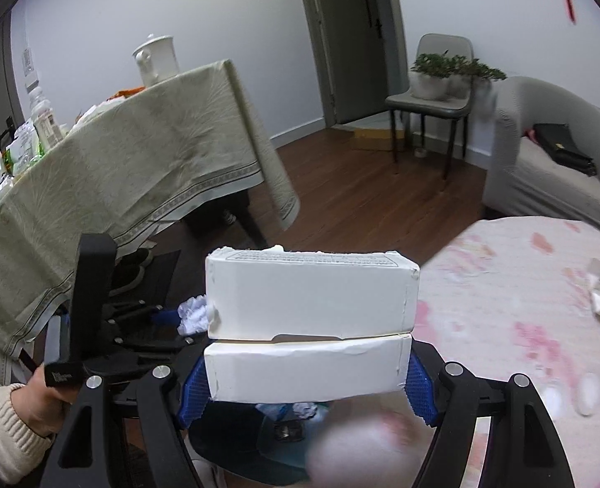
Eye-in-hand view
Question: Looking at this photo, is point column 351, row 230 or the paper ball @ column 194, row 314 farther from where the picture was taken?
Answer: point column 351, row 230

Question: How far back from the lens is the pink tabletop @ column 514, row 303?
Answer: 144 mm

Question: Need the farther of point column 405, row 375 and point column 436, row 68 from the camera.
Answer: point column 436, row 68

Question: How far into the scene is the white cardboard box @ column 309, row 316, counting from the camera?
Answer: 84 mm

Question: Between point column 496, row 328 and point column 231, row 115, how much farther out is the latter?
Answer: 318 mm

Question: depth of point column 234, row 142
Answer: 482 mm

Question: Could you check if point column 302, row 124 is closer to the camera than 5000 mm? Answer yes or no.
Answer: yes

